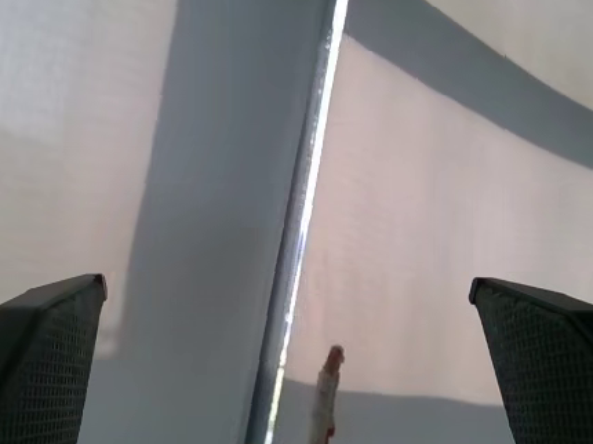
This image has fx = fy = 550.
### dist the point at <62, 241> to the point at <104, 111> (cm)? No need to be exact. Say it as you would aloud.
Seventeen centimetres

### dist the point at <159, 196> to the point at <3, 102> (cm)? No need to be exact. Say it as you would aloud.
Twenty-two centimetres

### dist the point at <371, 53> to the point at <10, 58> (cm)? No need to be exact. Say it as you would aloud.
Fifty-three centimetres

### If I'm looking through this camera, how far away is the point at <159, 196> (cm)? No need to be exact. Say it as you would aloud.
Seventy centimetres

### Is the point at <371, 53> farther from the camera than the point at <104, 111>, or is it the other way around?
The point at <371, 53>

### what is the distance from camera to the point at <144, 104> minus the distance to the point at <3, 102>
Measure in cm. No need to be exact. Say it as you would aloud.
Eleven centimetres

